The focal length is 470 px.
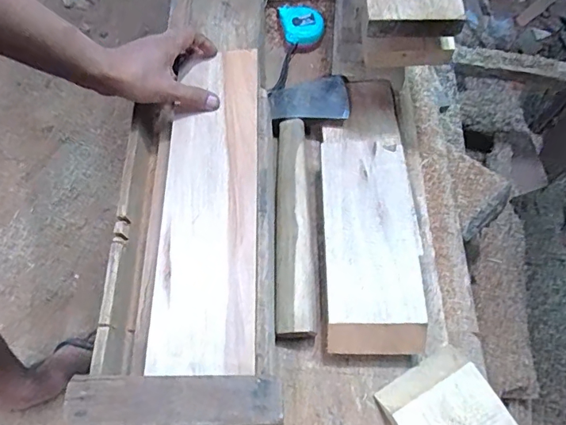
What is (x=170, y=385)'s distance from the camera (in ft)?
1.376

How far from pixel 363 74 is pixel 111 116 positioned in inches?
39.21

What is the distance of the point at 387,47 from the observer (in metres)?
0.571

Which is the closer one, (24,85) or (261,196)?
(261,196)

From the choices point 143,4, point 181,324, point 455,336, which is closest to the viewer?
point 181,324

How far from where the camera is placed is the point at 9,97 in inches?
58.54

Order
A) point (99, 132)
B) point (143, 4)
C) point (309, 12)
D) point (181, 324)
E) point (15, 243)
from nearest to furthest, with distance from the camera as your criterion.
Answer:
point (181, 324) → point (309, 12) → point (15, 243) → point (99, 132) → point (143, 4)

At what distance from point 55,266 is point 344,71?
0.946 meters

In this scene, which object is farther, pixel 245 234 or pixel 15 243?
pixel 15 243

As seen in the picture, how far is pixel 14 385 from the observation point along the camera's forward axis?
100.4 cm

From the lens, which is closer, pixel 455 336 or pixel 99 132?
pixel 455 336

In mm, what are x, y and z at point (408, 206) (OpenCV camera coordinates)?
(152, -7, 573)

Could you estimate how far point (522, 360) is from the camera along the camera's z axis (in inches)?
39.37

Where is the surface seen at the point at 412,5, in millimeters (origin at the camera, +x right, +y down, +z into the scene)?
(145, -231, 530)

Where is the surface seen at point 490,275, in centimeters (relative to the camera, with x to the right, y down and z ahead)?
(45.5, 13.8, 103.9)

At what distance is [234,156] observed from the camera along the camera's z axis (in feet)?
1.794

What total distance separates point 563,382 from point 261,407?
130.4cm

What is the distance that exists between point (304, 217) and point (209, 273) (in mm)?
152

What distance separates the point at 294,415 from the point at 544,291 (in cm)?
124.3

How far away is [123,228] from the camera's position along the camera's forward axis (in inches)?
20.44

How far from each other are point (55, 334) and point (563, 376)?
1395 mm

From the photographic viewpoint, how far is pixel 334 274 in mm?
525

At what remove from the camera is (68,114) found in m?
1.454
